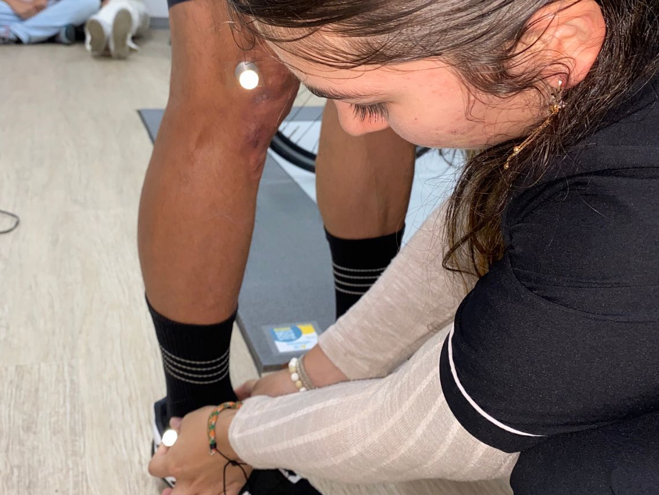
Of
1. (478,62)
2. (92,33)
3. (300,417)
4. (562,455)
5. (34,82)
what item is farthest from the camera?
(92,33)

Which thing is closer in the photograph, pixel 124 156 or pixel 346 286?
pixel 346 286

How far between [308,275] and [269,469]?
0.52 m

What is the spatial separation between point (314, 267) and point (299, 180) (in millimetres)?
530

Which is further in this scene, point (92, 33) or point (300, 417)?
point (92, 33)

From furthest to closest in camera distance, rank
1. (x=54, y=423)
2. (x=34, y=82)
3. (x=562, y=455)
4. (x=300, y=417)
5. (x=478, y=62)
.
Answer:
(x=34, y=82) > (x=54, y=423) > (x=300, y=417) > (x=562, y=455) > (x=478, y=62)

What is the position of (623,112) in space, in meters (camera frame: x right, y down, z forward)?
(0.21, -0.09, 0.51)

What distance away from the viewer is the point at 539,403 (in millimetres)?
534

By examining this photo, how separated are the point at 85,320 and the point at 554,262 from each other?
33.8 inches

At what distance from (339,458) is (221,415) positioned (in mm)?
189

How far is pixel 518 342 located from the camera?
20.5 inches

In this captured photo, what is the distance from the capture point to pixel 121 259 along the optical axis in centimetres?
136

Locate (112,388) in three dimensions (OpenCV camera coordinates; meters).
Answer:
(-0.31, 0.20, 1.02)

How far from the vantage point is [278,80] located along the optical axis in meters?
0.72

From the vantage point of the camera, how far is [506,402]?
0.54m

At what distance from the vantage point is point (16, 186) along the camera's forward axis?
1674 mm

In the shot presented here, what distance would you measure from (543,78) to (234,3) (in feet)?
0.73

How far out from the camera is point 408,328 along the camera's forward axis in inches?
34.2

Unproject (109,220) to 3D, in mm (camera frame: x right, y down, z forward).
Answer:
(-465, -57, 1521)

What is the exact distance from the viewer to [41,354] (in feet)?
3.49

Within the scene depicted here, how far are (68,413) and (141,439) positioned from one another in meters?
0.11

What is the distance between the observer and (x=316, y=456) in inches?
28.0

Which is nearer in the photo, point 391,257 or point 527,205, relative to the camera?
point 527,205
